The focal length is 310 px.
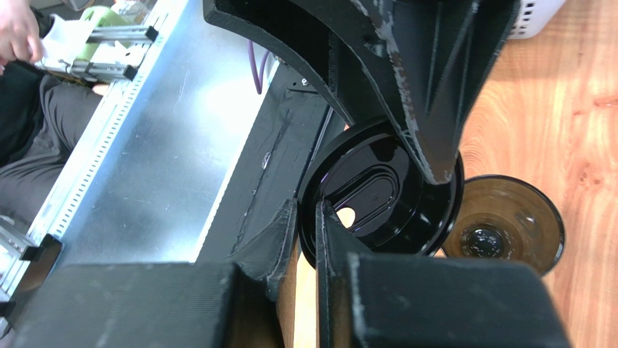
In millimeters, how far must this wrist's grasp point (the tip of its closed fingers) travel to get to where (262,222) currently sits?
304

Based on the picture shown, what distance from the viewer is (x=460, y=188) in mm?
157

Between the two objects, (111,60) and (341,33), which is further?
(111,60)

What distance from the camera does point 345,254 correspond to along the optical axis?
8.4 cm

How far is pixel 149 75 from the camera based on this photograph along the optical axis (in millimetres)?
694

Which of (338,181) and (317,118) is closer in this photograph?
(338,181)

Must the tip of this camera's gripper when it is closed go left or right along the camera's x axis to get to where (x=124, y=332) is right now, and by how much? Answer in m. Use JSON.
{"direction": "left", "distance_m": 0.017}

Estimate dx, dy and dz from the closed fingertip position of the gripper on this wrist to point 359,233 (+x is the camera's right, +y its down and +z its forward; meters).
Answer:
(0.030, 0.015, 0.017)

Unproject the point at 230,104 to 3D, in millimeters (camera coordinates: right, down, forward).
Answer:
(-133, -122, 555)

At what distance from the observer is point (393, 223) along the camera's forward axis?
0.556 feet

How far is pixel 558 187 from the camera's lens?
0.317 m

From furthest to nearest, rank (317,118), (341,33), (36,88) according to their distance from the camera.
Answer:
(36,88)
(317,118)
(341,33)

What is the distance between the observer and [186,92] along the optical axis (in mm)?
619

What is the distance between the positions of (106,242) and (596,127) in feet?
2.375

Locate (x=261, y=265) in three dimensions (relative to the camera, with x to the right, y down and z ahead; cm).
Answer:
(-1.1, 2.3, 7.6)

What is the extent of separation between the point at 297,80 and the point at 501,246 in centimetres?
36.8

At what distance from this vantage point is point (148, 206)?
0.545 meters

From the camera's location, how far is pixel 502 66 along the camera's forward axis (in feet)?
1.268

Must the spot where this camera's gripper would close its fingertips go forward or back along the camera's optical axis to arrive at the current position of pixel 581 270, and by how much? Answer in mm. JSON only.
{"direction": "forward", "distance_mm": 138}

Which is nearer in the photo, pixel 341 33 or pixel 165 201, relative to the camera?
pixel 341 33

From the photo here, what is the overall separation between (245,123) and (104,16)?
0.644 meters

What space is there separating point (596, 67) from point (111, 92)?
0.876 metres

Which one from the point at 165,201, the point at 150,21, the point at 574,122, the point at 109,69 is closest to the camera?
the point at 574,122

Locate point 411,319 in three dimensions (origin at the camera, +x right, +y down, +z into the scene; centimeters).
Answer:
(1.1, 1.4, 3.1)

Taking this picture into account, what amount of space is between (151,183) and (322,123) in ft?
1.090

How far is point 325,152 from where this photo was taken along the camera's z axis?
137 millimetres

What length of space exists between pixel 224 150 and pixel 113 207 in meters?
0.258
